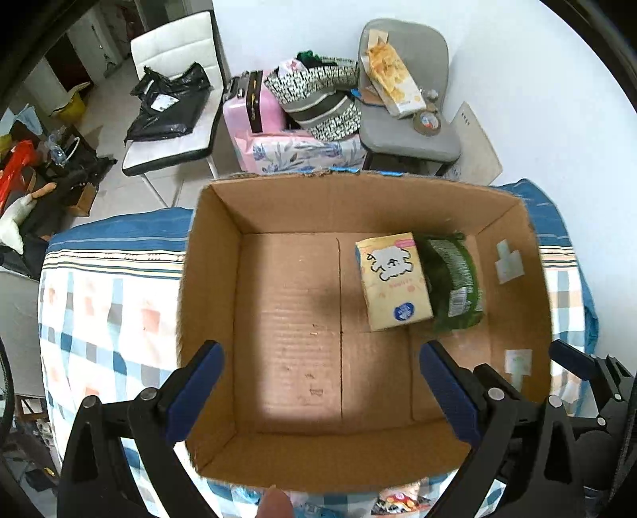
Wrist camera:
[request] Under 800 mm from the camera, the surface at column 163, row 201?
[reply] No
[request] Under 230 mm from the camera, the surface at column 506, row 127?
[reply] No
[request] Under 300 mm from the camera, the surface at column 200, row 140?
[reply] No
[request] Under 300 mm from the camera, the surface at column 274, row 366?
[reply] Yes
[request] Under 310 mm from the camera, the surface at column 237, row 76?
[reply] No
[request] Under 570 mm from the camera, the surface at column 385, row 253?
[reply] Yes
